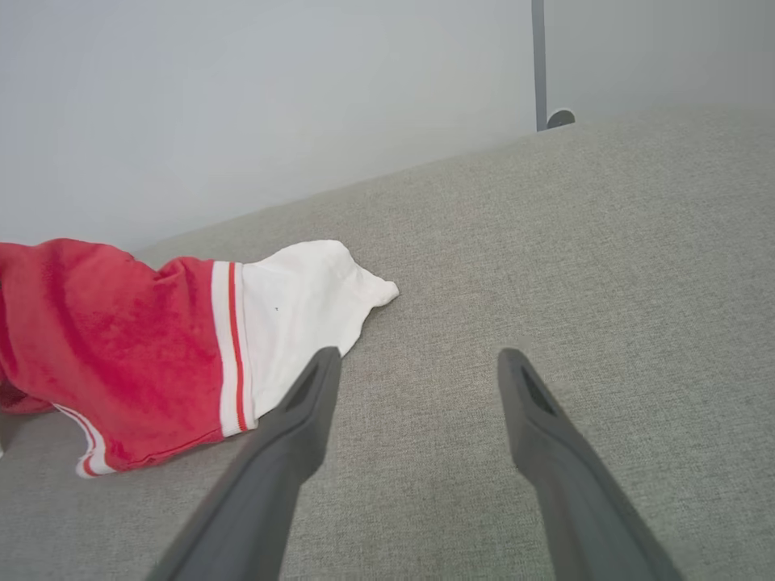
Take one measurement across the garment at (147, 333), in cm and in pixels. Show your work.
Real size ≈ 12.1 cm
Edge pixels: (137, 260), (165, 460)
Size in the image = √((165 - 137)² + (460 - 260)²) = 202 px
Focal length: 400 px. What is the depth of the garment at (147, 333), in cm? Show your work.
Distance = focal length · real size / size in the image = 400 · 12.1 / 202 = 24.0 cm
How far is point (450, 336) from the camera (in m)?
0.24
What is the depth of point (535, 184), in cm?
32.5
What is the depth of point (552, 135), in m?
0.38
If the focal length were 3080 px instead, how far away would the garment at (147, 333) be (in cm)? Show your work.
Distance = focal length · real size / size in the image = 3080 · 12.1 / 202 = 184.5 cm
